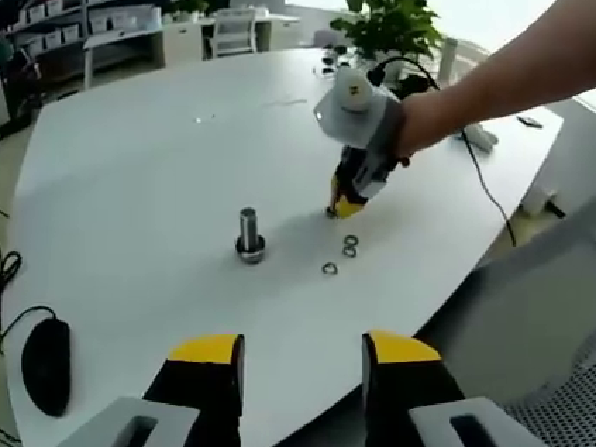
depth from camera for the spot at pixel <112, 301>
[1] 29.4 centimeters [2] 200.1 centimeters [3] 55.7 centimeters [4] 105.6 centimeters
1

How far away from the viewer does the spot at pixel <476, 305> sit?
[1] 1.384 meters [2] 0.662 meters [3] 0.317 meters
3

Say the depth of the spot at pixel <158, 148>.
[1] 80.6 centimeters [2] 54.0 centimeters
2

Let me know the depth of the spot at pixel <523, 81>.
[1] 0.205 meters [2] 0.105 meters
1

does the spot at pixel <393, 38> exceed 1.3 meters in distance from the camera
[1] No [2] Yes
1

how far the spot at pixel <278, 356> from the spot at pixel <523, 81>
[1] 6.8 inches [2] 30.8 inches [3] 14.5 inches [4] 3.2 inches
3

